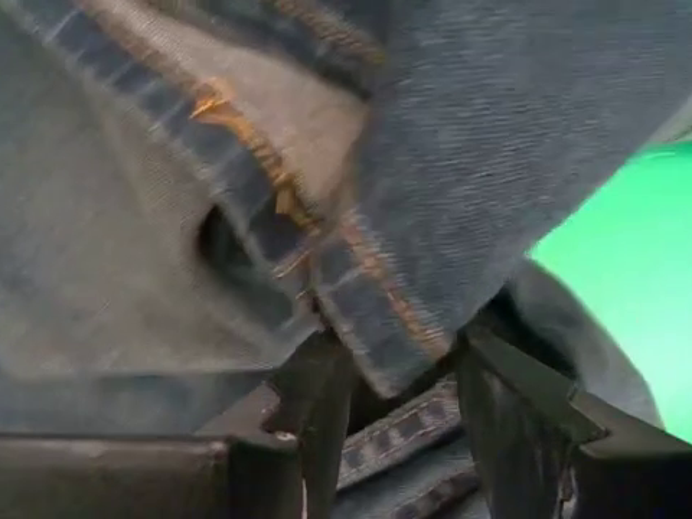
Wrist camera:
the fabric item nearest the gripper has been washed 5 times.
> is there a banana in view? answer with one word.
no
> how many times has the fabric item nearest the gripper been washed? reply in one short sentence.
it has been washed 5 times.
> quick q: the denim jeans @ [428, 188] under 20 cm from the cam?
Yes.
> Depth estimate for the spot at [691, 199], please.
23.6 cm.
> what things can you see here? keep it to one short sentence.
there's some blue denim clothing, a dark two-fingered gripper and a bright green surface.
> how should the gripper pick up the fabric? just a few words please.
pinch a thick hem and lift gently
